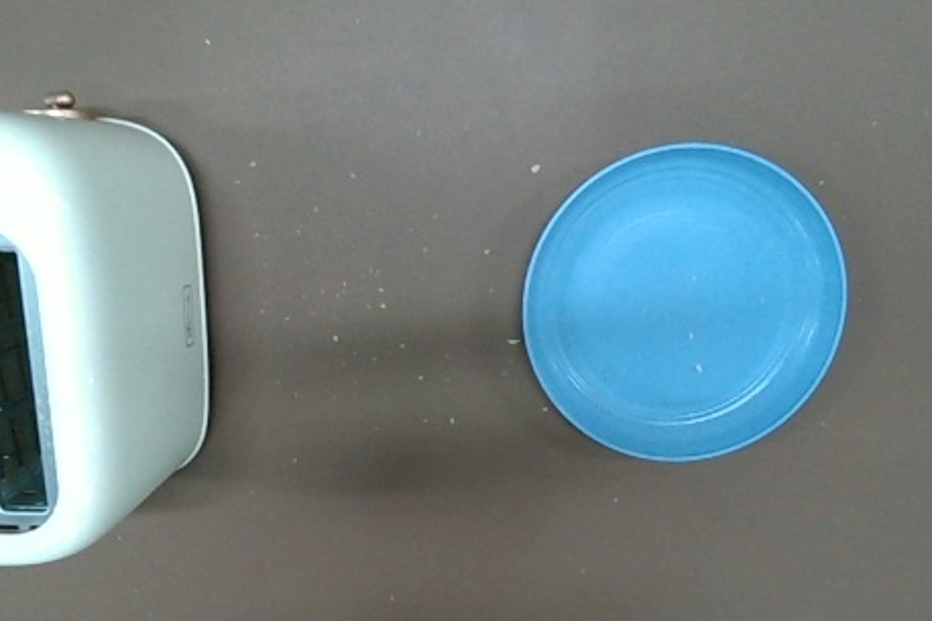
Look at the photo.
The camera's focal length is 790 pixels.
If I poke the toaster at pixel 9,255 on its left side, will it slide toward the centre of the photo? yes
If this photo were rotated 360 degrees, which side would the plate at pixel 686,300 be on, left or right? right
